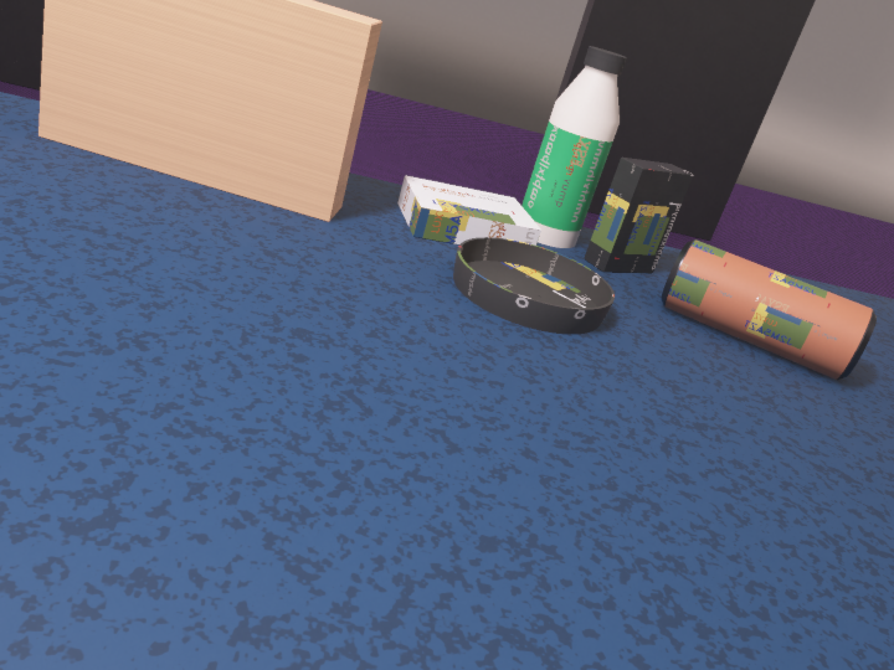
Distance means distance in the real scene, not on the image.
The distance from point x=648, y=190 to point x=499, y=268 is 13.8 centimeters.
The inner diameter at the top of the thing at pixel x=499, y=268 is 10.4 centimeters.
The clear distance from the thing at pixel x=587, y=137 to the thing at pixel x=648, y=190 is 2.1 centimeters.
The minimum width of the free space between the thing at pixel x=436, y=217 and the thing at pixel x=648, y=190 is 5.2 centimeters.
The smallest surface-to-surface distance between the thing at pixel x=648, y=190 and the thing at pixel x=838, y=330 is 4.0 centimeters.
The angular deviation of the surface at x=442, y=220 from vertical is 0°.
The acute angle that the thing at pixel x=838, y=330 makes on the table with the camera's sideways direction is 28°.
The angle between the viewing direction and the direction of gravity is 65°.
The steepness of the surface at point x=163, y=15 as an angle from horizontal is 90°.
